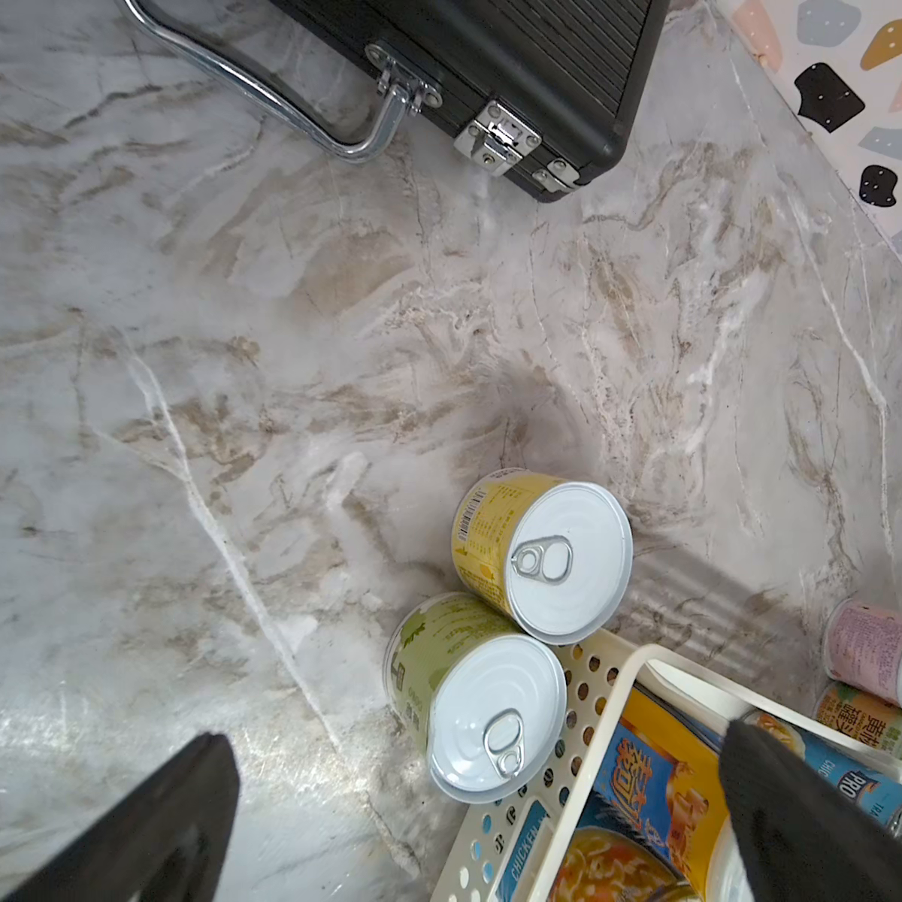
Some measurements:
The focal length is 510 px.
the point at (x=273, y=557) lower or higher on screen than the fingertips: higher
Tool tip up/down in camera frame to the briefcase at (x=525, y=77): up
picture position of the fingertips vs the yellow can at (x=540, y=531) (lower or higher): lower
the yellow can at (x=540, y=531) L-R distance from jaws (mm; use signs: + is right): 29
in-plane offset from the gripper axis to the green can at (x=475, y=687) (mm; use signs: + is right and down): [-2, 96]
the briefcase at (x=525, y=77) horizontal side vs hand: right
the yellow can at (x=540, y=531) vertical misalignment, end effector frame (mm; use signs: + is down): 42
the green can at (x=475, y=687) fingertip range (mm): 138
